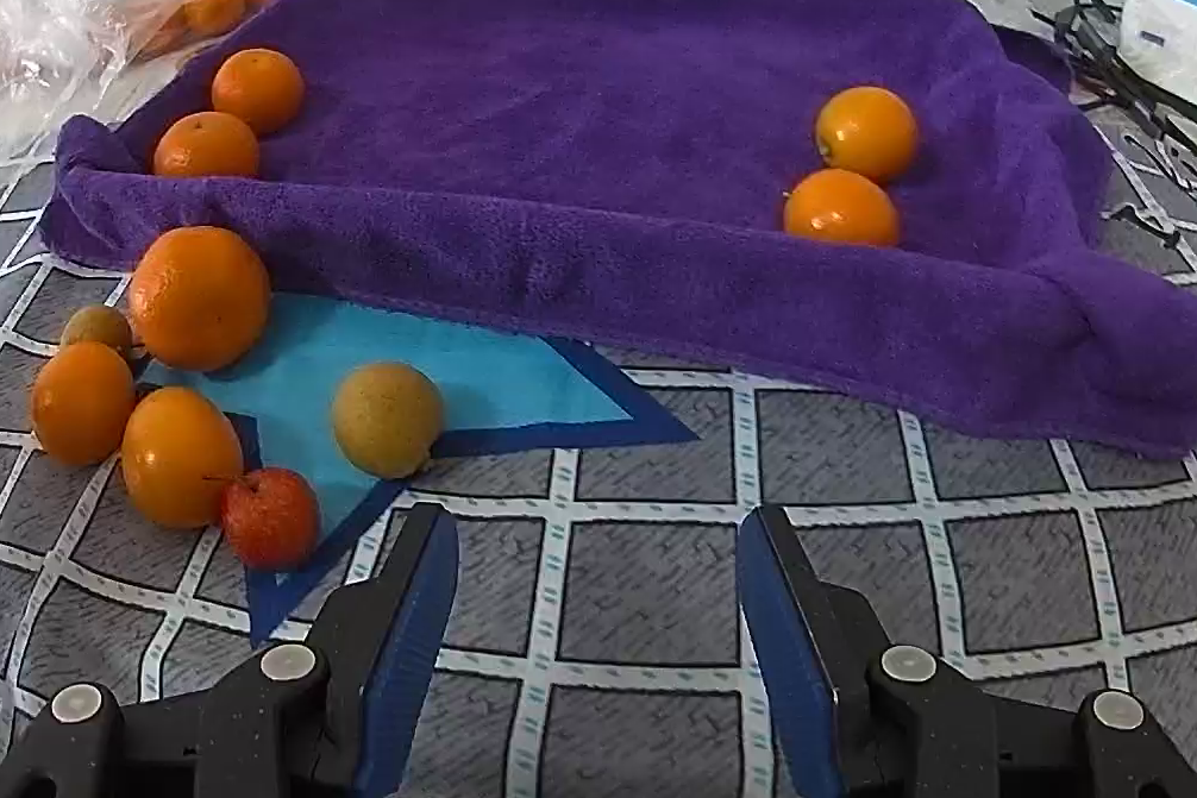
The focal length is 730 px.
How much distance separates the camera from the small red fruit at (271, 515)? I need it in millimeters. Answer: I'd say 143 mm.
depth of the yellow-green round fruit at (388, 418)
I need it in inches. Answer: Approximately 6.3 in.
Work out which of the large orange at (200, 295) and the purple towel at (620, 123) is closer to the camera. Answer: The large orange is the nearer one.
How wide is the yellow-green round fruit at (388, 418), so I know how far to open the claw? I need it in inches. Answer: Somewhere near 1.0 in.
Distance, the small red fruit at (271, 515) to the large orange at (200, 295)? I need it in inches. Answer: ~2.8 in
